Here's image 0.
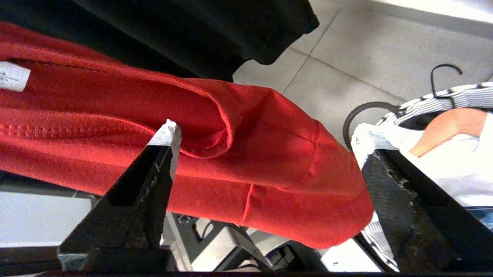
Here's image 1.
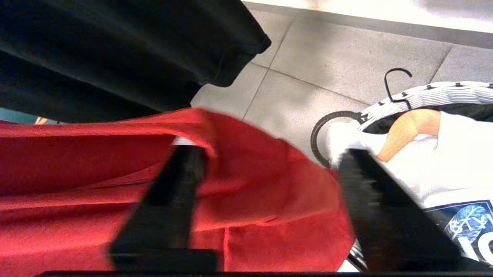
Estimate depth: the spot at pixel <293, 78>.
The photo places the spot at pixel <293, 78> at a depth of 101.4 centimeters.
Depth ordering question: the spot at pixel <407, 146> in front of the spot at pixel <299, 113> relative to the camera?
yes
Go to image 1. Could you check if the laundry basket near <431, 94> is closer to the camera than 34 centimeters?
no
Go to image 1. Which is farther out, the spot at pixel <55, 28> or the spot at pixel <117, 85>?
Looking at the spot at pixel <55, 28> and the spot at pixel <117, 85>, the one further back is the spot at pixel <117, 85>.
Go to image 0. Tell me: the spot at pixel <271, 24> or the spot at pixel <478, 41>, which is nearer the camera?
Of the spot at pixel <271, 24> and the spot at pixel <478, 41>, the shallower in depth is the spot at pixel <271, 24>.
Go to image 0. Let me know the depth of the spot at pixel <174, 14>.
Measured from the camera, the spot at pixel <174, 14> is 39.4 centimeters away.
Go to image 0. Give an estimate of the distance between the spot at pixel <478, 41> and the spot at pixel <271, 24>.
The segment joining the spot at pixel <478, 41> and the spot at pixel <271, 24> has a length of 64.2 centimeters.
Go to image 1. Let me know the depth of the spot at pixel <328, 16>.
The distance from the camera to the spot at pixel <328, 16> is 90.6 centimeters.
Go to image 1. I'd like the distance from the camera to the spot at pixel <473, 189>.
The camera depth at the spot at pixel <473, 189> is 37.5 centimeters.
